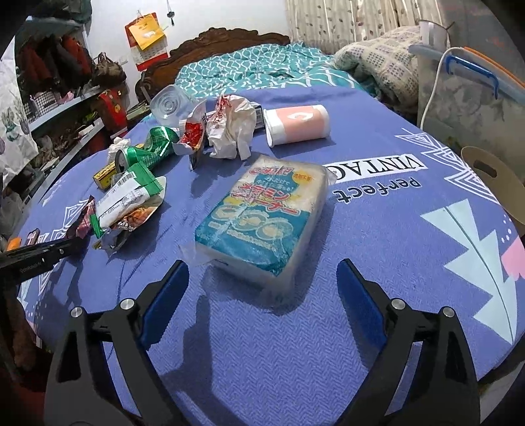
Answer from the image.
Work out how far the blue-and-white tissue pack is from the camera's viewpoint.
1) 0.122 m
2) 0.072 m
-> 1)
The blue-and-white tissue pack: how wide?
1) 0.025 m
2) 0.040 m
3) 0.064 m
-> 3)
